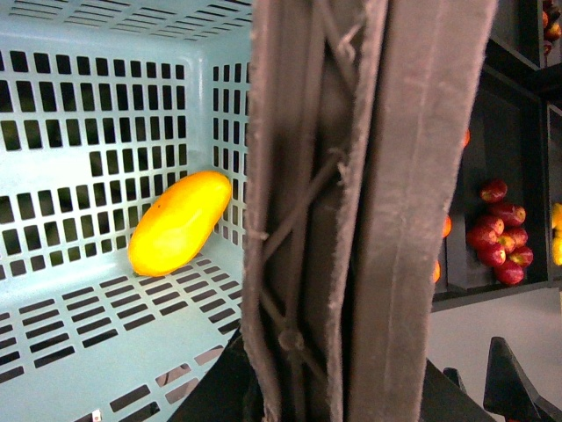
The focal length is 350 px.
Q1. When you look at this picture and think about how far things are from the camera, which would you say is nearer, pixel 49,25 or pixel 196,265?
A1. pixel 49,25

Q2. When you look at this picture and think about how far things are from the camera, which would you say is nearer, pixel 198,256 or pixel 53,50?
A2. pixel 53,50

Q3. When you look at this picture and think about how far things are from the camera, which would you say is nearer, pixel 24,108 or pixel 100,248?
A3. pixel 24,108

